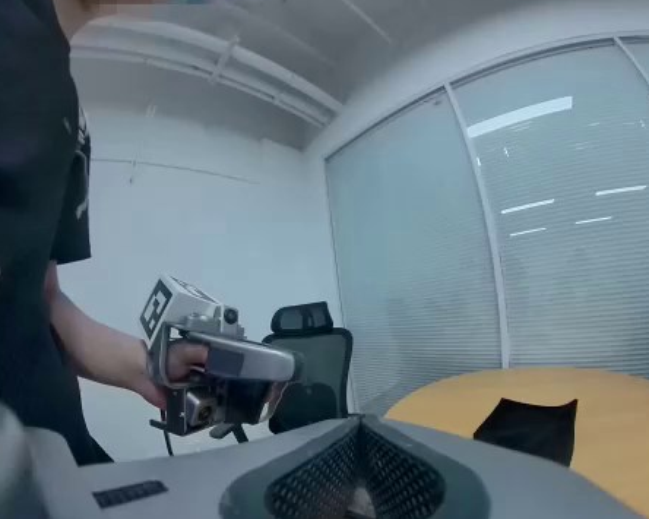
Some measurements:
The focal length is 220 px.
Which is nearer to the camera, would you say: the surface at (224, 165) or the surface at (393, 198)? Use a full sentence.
Comparing the surface at (224, 165) and the surface at (393, 198), the smaller distance from the camera belongs to the surface at (393, 198).
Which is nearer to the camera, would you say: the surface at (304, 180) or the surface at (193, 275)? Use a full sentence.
Comparing the surface at (304, 180) and the surface at (193, 275), the smaller distance from the camera belongs to the surface at (193, 275).
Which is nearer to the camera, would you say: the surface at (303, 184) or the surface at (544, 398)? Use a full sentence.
Comparing the surface at (303, 184) and the surface at (544, 398), the smaller distance from the camera belongs to the surface at (544, 398).
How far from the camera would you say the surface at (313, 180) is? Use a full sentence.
From the lens, the surface at (313, 180) is about 1.88 m away.
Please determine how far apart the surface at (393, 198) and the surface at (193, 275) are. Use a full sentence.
The direct distance between the surface at (393, 198) and the surface at (193, 275) works out to 1.29 m.
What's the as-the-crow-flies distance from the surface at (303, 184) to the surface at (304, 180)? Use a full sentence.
Measured point to point, the surface at (303, 184) and the surface at (304, 180) are 0.05 m apart.
